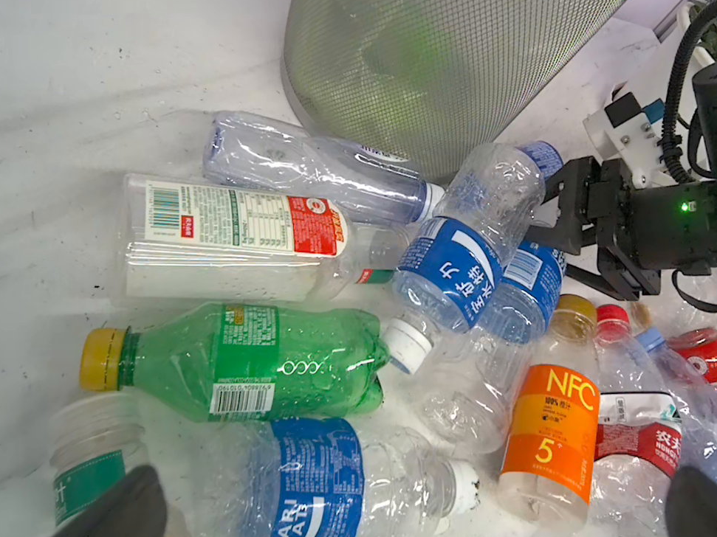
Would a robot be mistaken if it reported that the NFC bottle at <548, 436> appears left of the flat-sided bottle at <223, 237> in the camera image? Yes
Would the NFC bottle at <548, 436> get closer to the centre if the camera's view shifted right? Yes
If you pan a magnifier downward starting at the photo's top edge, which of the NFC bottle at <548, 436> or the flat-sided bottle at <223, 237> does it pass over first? The flat-sided bottle
